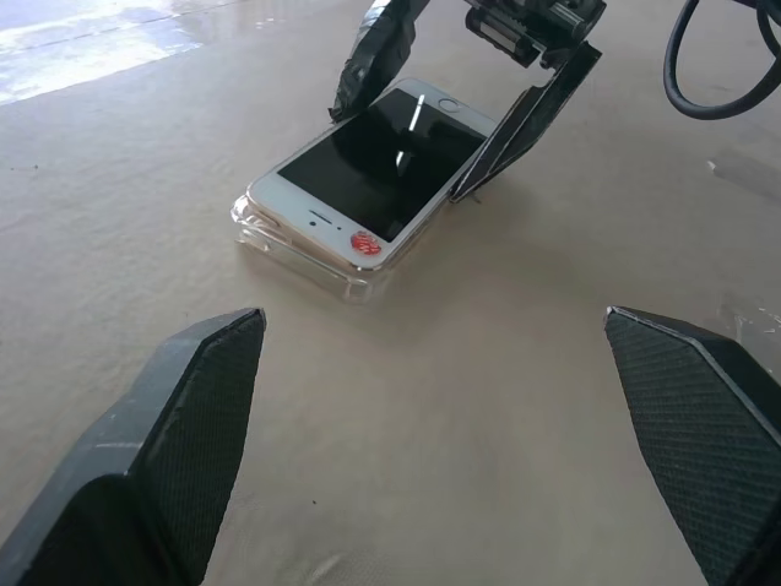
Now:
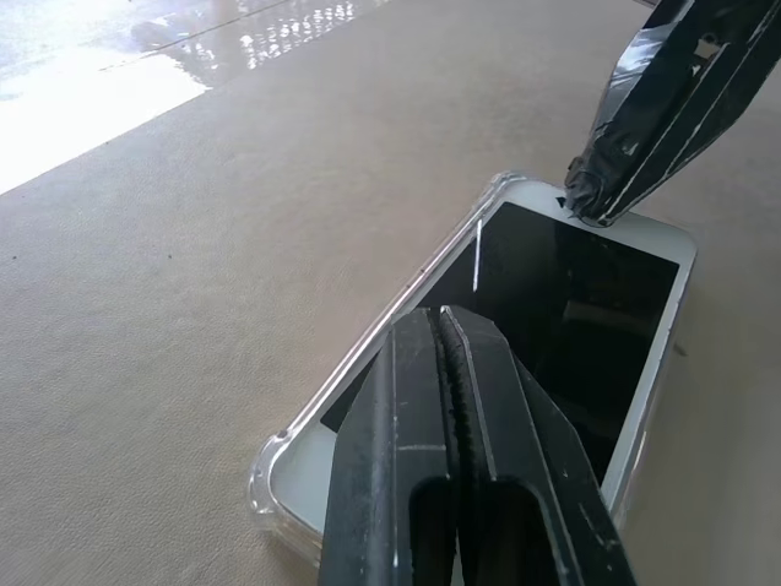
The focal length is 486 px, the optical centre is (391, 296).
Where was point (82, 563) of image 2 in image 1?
[132, 226]
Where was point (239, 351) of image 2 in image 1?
[219, 165]
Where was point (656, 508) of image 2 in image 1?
[428, 255]
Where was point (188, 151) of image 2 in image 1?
[202, 72]
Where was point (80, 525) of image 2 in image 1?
[131, 214]
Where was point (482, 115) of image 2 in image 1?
hidden
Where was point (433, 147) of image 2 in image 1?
hidden
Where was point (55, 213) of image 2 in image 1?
[121, 93]
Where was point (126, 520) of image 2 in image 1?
[153, 216]
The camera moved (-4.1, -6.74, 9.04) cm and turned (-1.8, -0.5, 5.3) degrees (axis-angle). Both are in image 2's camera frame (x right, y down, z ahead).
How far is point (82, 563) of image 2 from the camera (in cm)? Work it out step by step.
Same point in image 1: (132, 226)
Lens distortion: small
Without the rotation = (132, 226) rotated by (1.8, 0.5, -5.3) degrees = (130, 235)
Shift in y = 235 - 563 = -328 px
Pixels from centre = 235 - 296 = -61 px
Depth = (focal length · move down - pixels from centre · move ahead) / shift = (486 · (-6.74) - (-61) · 9.04) / (-328) = (-3275.64 - (-551.44)) / (-328) = -2724.2 / (-328) = 8.3 cm
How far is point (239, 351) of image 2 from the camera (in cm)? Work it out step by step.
Same point in image 1: (219, 165)
Lens distortion: small
Without the rotation = (219, 165) rotated by (1.8, 0.5, -5.3) degrees = (210, 165)
Shift in y = 165 - 351 = -186 px
Pixels from centre = 165 - 296 = -131 px
Depth = (focal length · move down - pixels from centre · move ahead) / shift = (486 · (-6.74) - (-131) · 9.04) / (-186) = (-3275.64 - (-1184.24)) / (-186) = -2091.4 / (-186) = 11.2 cm
